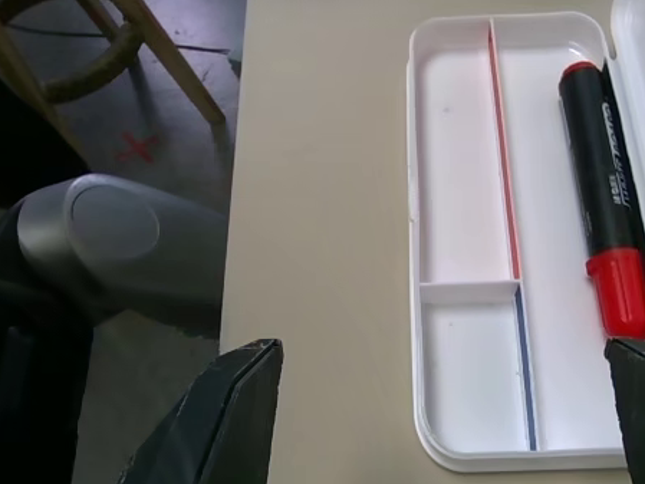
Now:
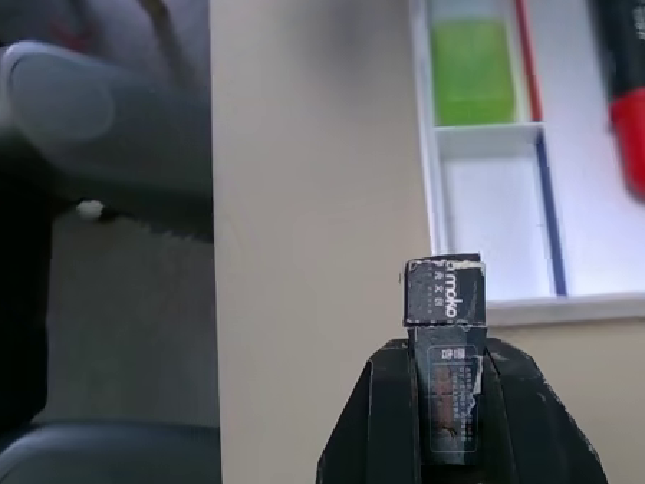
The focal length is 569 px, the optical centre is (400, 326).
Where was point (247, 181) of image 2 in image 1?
[252, 326]
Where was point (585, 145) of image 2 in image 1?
[563, 299]
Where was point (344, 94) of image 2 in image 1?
[344, 247]
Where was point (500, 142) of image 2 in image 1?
[483, 296]
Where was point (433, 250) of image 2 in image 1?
[415, 397]
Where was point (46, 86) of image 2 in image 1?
[100, 213]
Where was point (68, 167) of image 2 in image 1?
[112, 282]
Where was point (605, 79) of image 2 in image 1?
[584, 237]
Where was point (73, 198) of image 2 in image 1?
[116, 308]
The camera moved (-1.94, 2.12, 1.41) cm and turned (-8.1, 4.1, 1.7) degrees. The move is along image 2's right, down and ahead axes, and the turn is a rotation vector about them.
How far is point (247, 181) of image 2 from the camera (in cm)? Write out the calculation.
Same point in image 1: (252, 326)
Lens distortion: small
Without the rotation = (252, 326) rotated by (8.1, -4.1, -1.7) degrees = (205, 249)
Disparity in y = 249 - 181 = 68 px
Pixels from centre = 249 - 326 = -77 px
Depth = (focal length * move down - pixels from centre * move ahead) / disparity = (569 * 2.12 - (-77) * 1.41) / 68 = (1206.28 - (-108.57)) / 68 = 1314.85 / 68 = 19.3 cm
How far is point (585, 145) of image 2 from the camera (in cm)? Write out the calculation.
Same point in image 1: (563, 299)
Lens distortion: small
Without the rotation = (563, 299) rotated by (8.1, -4.1, -1.7) degrees = (520, 214)
Disparity in y = 214 - 145 = 69 px
Pixels from centre = 214 - 326 = -112 px
Depth = (focal length * move down - pixels from centre * move ahead) / disparity = (569 * 2.12 - (-112) * 1.41) / 69 = (1206.28 - (-157.92)) / 69 = 1364.2 / 69 = 19.8 cm
